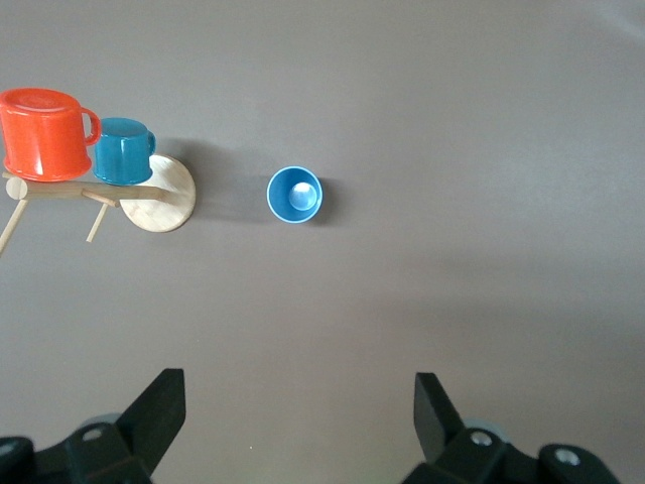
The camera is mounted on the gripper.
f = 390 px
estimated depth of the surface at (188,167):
658 millimetres.
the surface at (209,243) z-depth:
671 millimetres.
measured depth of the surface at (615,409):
661 millimetres.
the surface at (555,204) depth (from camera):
630 millimetres.
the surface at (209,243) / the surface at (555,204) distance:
579 millimetres.
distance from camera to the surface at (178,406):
146 millimetres.
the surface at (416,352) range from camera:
670 millimetres.
